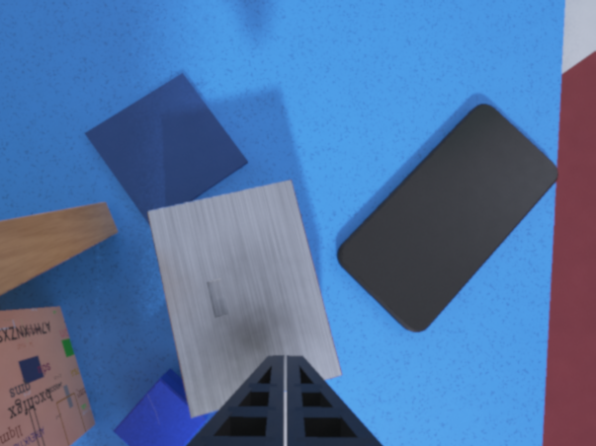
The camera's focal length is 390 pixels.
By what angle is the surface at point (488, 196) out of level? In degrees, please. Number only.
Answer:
0
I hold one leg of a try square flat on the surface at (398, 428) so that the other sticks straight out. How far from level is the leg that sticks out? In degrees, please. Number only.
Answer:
90
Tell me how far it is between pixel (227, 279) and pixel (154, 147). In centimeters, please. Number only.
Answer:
10.9
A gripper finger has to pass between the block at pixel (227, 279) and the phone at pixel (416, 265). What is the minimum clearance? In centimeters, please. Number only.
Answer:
2.4
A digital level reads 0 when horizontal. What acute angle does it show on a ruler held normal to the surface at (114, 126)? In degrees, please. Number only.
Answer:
90
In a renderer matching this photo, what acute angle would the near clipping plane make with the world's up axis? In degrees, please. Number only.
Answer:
78
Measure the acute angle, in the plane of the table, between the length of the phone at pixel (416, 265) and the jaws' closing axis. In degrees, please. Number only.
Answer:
46
